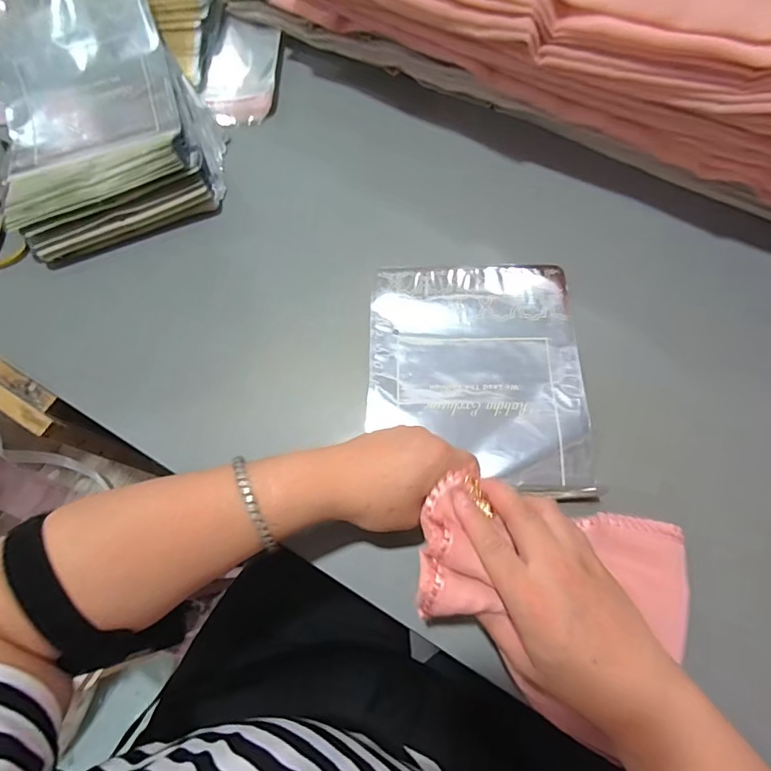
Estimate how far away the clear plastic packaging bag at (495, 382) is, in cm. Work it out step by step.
Edge pixels: (528, 264), (530, 492)
Real size: about 19.6 cm
Size in the image = sqrt((530 - 528)^2 + (492 - 264)^2) = 228 px
Focal length: about 460 px
Distance from the camera = focal length * real size / size in the image = 460 * 19.6 / 228 = 39.5 cm
